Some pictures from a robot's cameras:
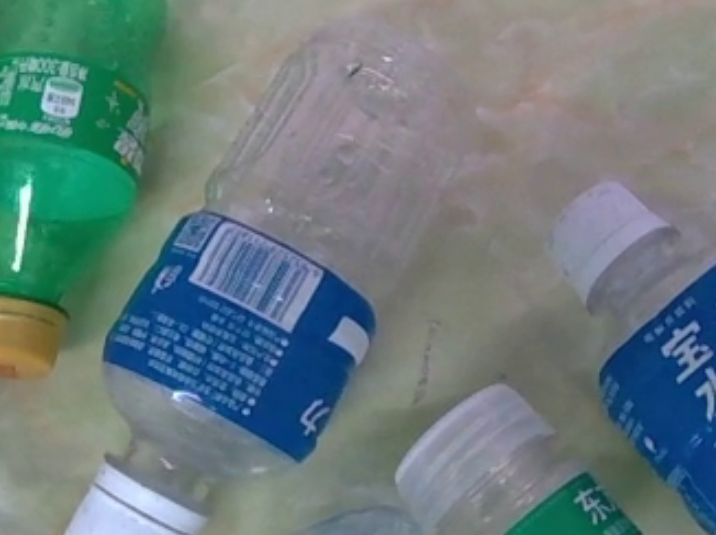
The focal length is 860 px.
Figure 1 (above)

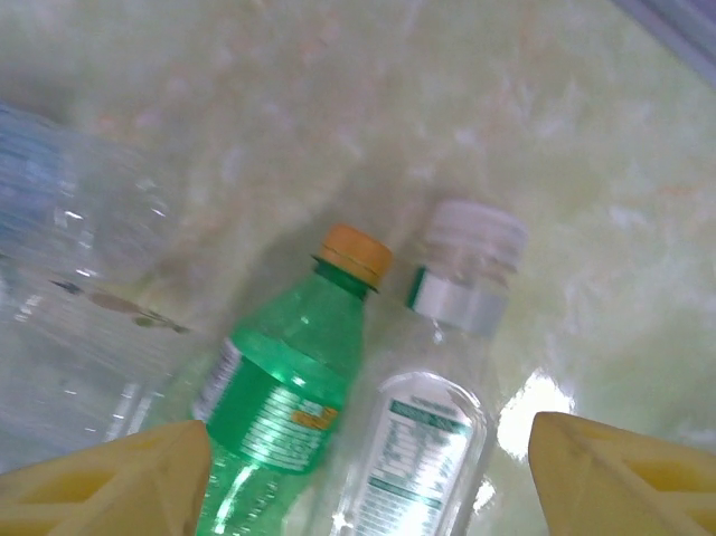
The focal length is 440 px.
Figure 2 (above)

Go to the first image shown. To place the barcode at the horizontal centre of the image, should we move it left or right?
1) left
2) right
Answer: 2)
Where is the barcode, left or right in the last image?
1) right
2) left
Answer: 2)
